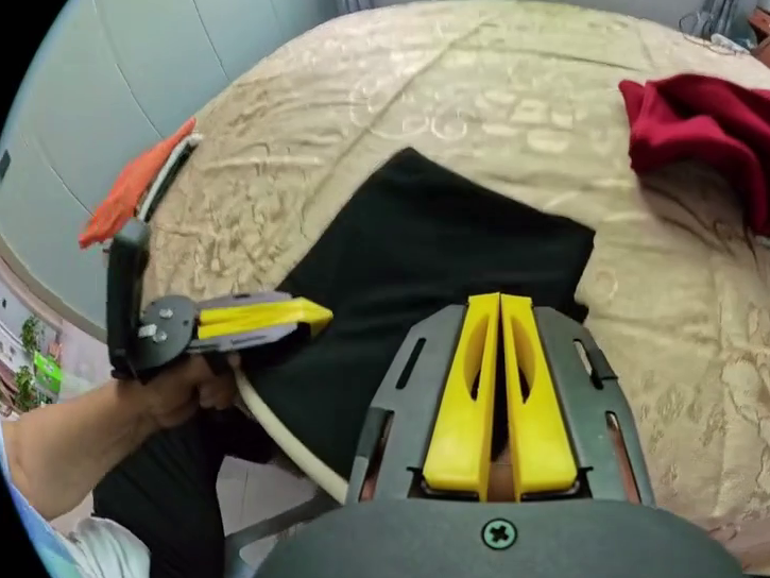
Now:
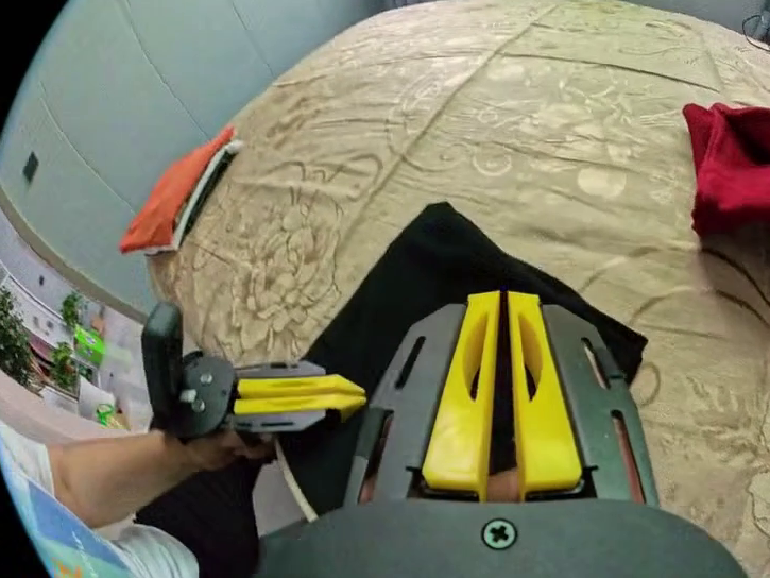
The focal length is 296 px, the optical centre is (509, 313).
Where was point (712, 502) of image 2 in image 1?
[689, 390]
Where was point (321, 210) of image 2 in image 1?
[287, 178]
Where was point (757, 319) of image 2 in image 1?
[698, 238]
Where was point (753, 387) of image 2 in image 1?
[704, 290]
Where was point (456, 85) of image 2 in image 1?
[413, 73]
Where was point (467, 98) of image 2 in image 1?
[424, 82]
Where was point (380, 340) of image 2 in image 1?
[351, 267]
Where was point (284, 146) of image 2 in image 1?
[246, 133]
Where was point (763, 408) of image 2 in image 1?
[717, 306]
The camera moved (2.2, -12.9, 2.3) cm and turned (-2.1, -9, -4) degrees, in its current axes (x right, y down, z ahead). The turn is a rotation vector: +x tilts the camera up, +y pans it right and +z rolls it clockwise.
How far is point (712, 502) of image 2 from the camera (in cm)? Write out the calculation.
In image 1: (689, 390)
Lens distortion: too large to triangulate
Depth: about 27.3 cm
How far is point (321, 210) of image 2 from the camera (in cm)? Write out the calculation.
In image 1: (287, 178)
Lens distortion: too large to triangulate
Depth: about 54.5 cm
